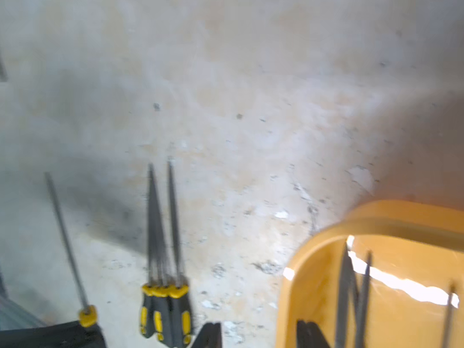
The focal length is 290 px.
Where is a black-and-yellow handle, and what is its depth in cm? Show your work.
Location: (145, 319)
Opposite edges: (147, 284), (147, 337)
Size in pixels = 337 - 284 = 53 px
Real size: about 5.8 cm
Distance from the camera = focal length * real size / size in pixels = 290 * 5.8 / 53 = 31.7 cm
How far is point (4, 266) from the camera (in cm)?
54.3
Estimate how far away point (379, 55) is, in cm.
16.0
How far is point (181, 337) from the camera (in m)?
0.279
